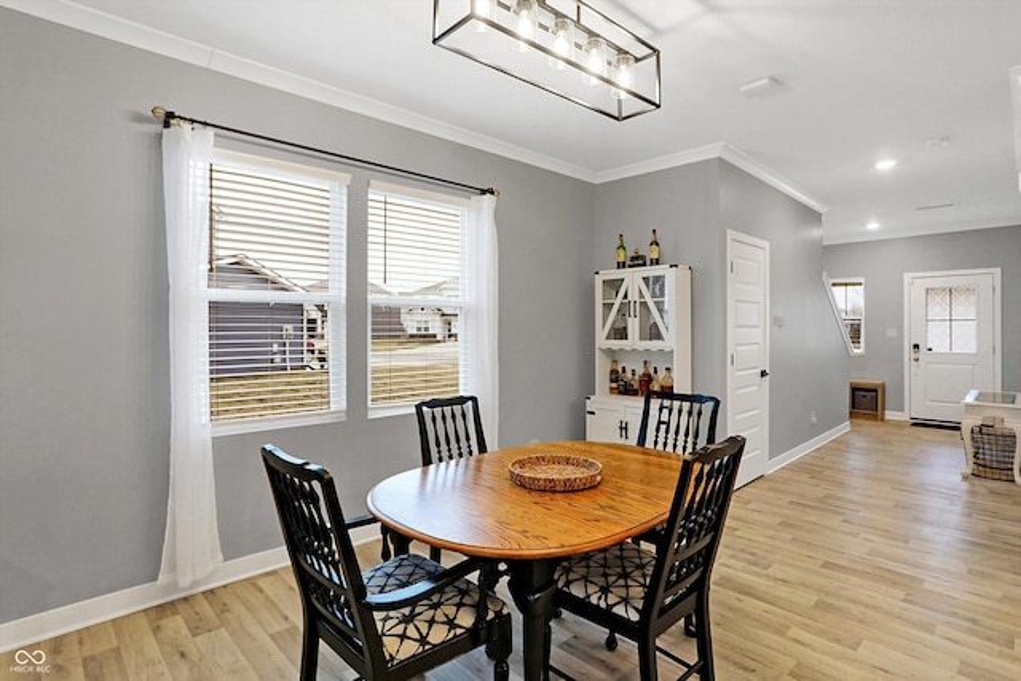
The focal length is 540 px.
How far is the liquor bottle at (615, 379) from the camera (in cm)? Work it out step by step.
Opposite edges: (614, 359), (614, 394)
Real size ≈ 30.2 cm
Size in the image = 394 - 359 = 35 px
Depth = focal length · real size / size in the image = 540 · 30.2 / 35 = 465.9 cm
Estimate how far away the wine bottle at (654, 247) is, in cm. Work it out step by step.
Opposite edges: (654, 229), (654, 265)
Real size ≈ 29.4 cm
Size in the image = 265 - 229 = 36 px
Depth = focal length · real size / size in the image = 540 · 29.4 / 36 = 441.0 cm
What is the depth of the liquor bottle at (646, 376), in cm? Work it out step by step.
Opposite edges: (644, 359), (644, 396)
Real size ≈ 29.8 cm
Size in the image = 396 - 359 = 37 px
Depth = focal length · real size / size in the image = 540 · 29.8 / 37 = 434.9 cm
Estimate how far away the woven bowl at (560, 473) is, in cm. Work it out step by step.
Opposite edges: (507, 470), (601, 475)
Real size ≈ 36.5 cm
Size in the image = √((601 - 507)² + (475 - 470)²) = 94 px
Depth = focal length · real size / size in the image = 540 · 36.5 / 94 = 209.7 cm
